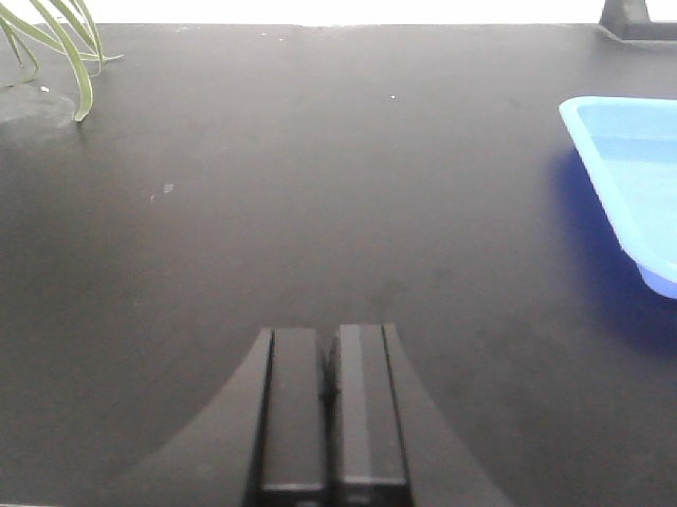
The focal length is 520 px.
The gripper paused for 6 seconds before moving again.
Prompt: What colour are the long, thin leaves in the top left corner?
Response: Pale green

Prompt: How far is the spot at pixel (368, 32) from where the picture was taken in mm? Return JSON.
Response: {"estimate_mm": 755}

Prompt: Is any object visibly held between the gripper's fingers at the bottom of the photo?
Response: No, nothing visible

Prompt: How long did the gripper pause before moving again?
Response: 6 seconds

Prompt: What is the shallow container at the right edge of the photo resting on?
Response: A dark, shiny tabletop

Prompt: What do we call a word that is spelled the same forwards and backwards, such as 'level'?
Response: It is called a palindrome.

